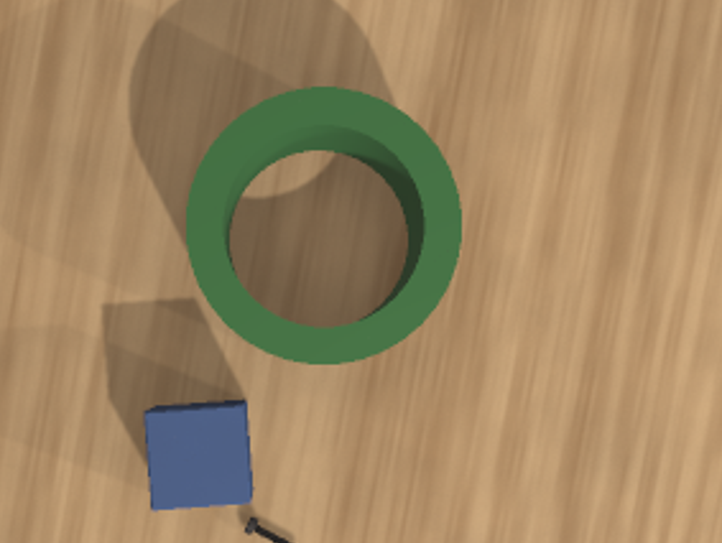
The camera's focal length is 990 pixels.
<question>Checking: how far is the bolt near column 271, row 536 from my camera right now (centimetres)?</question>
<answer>40.6 cm</answer>
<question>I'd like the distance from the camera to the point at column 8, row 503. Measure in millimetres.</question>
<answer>403 mm</answer>
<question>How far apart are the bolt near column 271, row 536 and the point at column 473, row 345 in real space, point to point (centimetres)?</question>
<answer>11.9 cm</answer>
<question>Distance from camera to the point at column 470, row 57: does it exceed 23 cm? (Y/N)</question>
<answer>Y</answer>
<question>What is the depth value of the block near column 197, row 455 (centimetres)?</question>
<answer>37.4 cm</answer>
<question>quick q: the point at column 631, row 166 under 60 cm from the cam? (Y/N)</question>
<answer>Y</answer>
